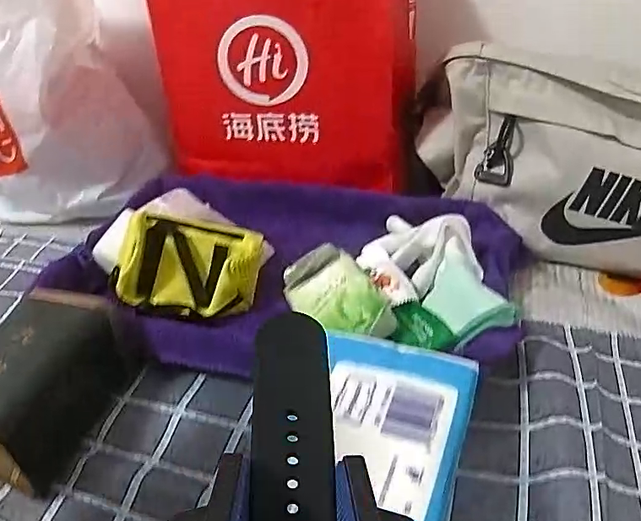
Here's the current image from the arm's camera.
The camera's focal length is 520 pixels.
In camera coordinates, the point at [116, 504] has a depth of 25.2 cm.
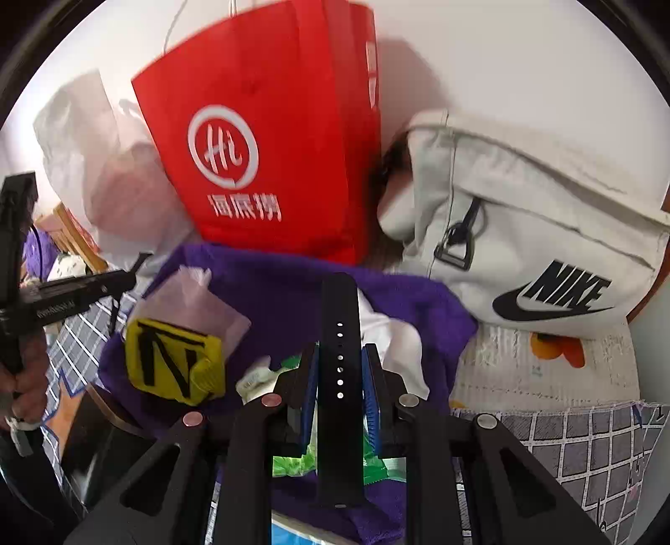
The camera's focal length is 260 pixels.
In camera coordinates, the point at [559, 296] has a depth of 16.3 cm.
